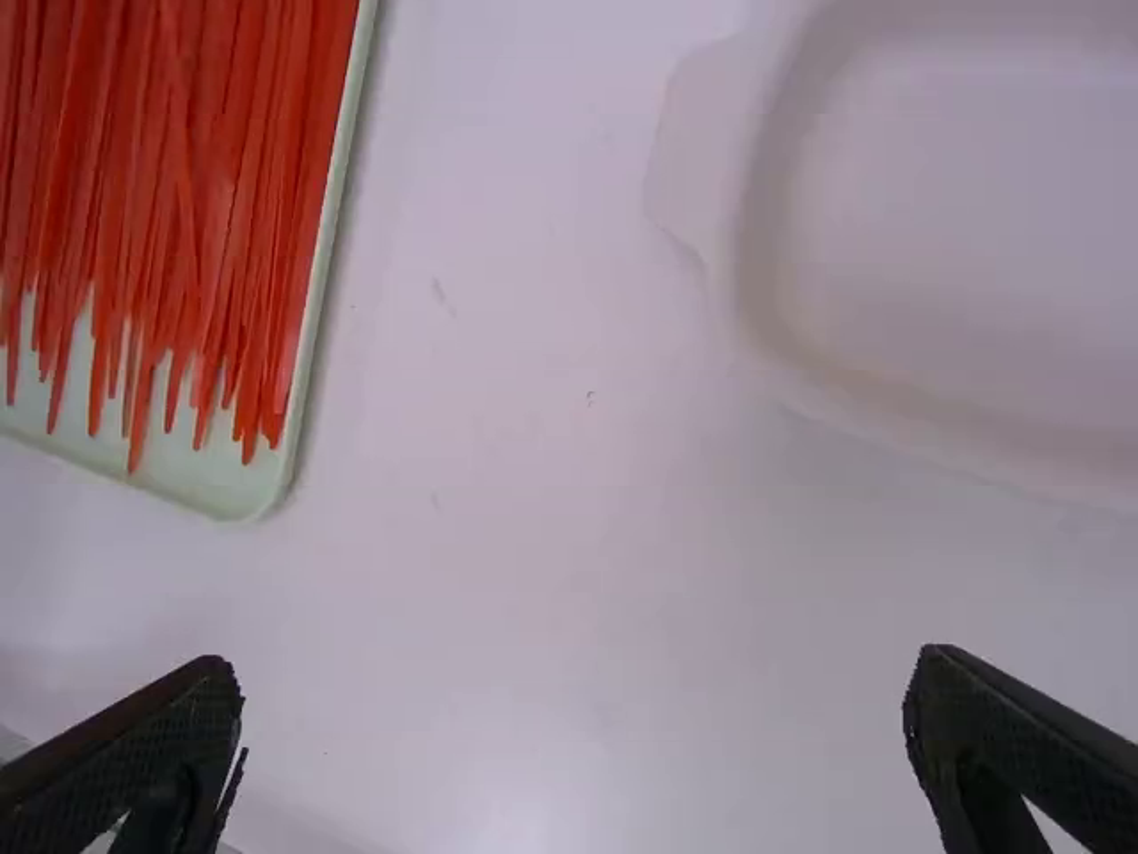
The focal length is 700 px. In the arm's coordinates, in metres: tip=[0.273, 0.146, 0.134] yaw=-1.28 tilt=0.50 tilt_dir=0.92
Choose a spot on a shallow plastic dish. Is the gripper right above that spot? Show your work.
Shallow plastic dish: at (898, 178)
Where the gripper would land: (719, 505)
Offset right in the picture ≈ 0.059 m
Offset up in the picture ≈ 0.111 m
Picture right, in the arm's axes = (cos(yaw), sin(yaw)) = (cos(-1.28), sin(-1.28)) = (0.287, -0.958)
Picture up, in the arm's axes = (-sin(yaw), cos(yaw)) = (0.958, 0.287)
Move = offset right × picture right + offset up × picture up = 0.059 × (0.287, -0.958) + 0.111 × (0.958, 0.287) = (0.123, -0.025) m
New position = tip + move = (0.273, 0.146) + (0.123, -0.025) = (0.396, 0.121) m
Length of the move = √(0.123² + (-0.025)²) = 0.126 m
Lined up (within 0.02 m)? 0.126 ≥ 0.02, so no
